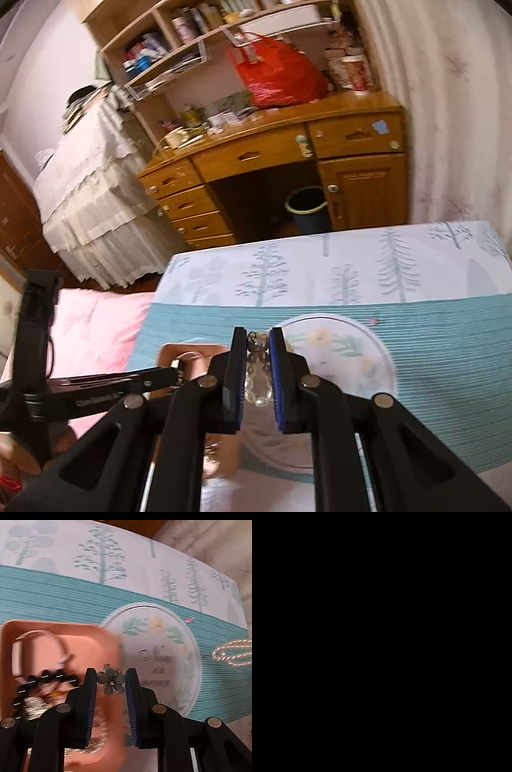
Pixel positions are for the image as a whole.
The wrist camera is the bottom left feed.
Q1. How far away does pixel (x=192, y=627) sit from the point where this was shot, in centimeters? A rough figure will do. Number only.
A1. 32

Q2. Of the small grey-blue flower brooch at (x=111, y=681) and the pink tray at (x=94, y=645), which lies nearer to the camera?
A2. small grey-blue flower brooch

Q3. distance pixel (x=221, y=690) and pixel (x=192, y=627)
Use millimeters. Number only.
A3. 145

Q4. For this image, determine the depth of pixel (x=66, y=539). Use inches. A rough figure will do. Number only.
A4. 10

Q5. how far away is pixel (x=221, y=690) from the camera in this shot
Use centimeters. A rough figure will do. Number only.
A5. 33

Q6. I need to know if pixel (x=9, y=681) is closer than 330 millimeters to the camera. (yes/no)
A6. yes

